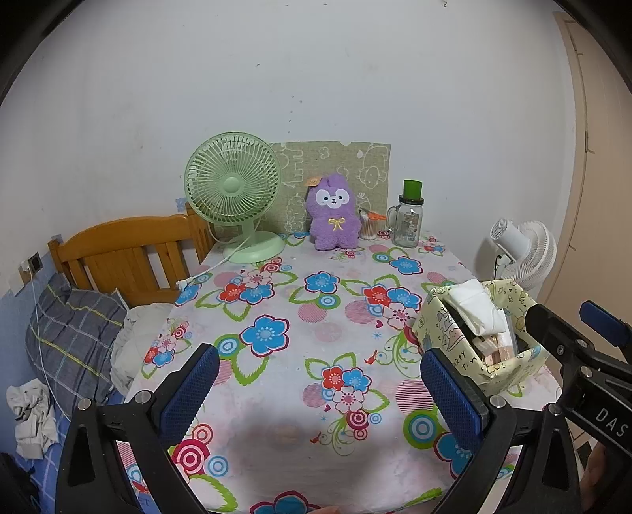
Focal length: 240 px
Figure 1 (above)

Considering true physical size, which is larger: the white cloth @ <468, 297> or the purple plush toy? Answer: purple plush toy
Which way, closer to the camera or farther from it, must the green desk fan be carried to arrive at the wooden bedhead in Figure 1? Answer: farther
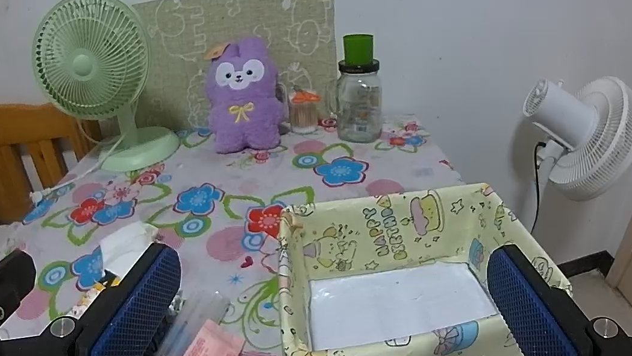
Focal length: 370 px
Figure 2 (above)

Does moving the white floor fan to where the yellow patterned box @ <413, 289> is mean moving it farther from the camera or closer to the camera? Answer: closer
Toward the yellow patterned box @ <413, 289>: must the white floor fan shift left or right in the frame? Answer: left
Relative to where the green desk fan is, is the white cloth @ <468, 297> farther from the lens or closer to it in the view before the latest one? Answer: closer
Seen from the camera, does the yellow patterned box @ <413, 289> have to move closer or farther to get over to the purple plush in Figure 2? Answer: farther
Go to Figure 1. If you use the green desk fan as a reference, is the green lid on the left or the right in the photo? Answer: right
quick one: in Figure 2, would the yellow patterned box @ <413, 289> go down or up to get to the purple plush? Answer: up
